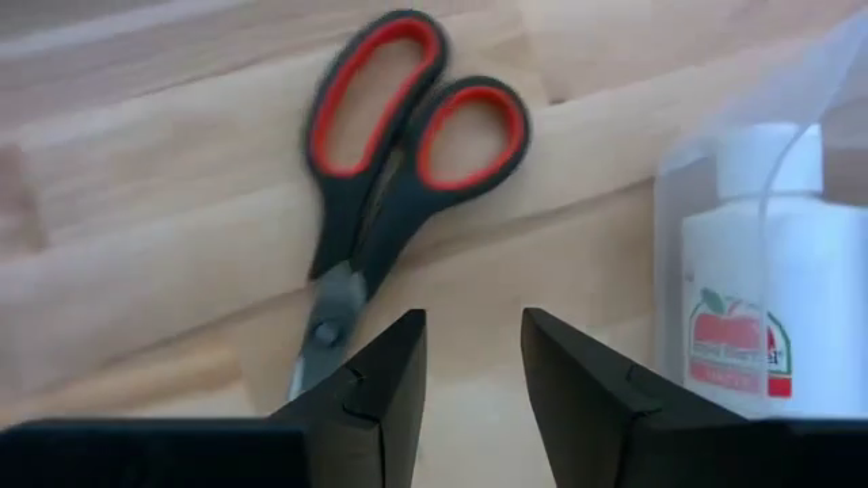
### Camera view: the red-and-black-handled scissors left or right of the gripper?
left

### How much do I need to move up or down, in my own frame, to center the gripper on the red-and-black-handled scissors (meters)? Count down as positive.
-0.011

### Tool tip moves 0.024m along its heading. Still short of the red-and-black-handled scissors afterwards? Reply YES or NO.
YES

